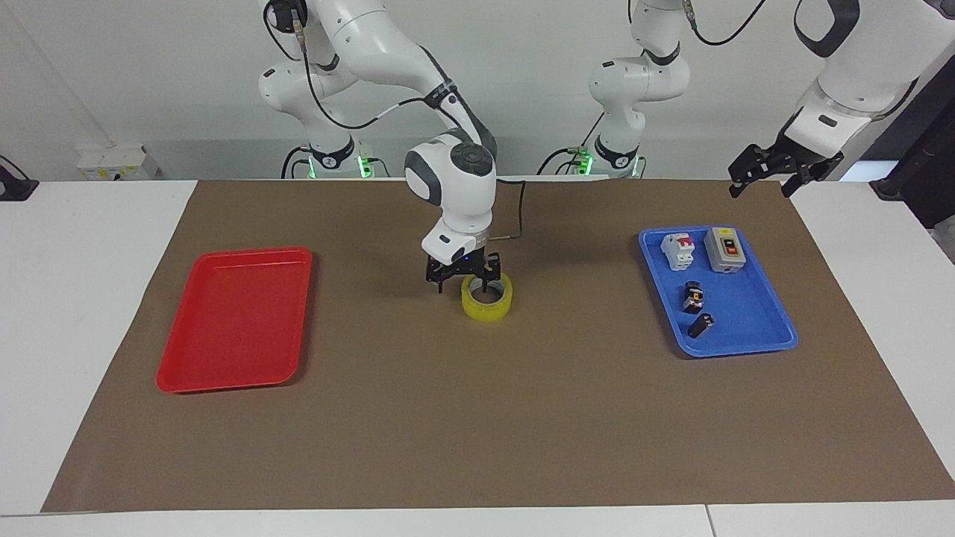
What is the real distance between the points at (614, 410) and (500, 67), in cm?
127.3
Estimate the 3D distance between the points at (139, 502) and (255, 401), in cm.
22.7
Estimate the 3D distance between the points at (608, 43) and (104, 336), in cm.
167.3
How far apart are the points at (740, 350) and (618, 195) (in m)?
0.484
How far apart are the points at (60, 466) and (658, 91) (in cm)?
145.4
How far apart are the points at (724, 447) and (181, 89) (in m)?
1.987
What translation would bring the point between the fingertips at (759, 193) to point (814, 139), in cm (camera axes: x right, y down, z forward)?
-5.2, -3.6, -19.7
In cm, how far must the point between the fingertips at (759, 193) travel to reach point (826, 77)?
22.8
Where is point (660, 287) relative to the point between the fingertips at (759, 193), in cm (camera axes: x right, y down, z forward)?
-6.3, 16.8, 25.6
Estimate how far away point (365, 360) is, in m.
0.937
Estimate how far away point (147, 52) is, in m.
1.552
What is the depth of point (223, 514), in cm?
76.9
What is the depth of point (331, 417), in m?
0.866
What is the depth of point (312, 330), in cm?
97.2
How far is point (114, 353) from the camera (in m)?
0.929
